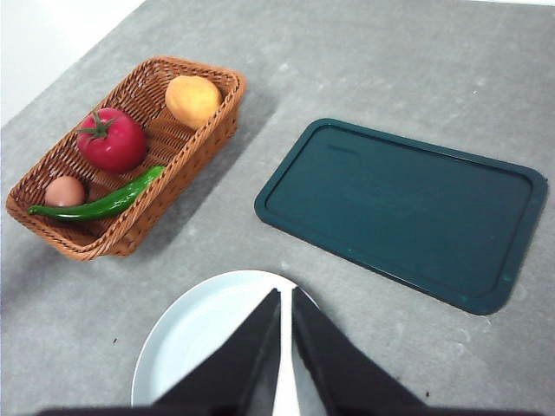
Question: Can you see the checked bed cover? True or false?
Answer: False

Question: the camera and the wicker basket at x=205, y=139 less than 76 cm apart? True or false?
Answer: True

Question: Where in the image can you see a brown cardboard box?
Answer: I can't spot any brown cardboard box.

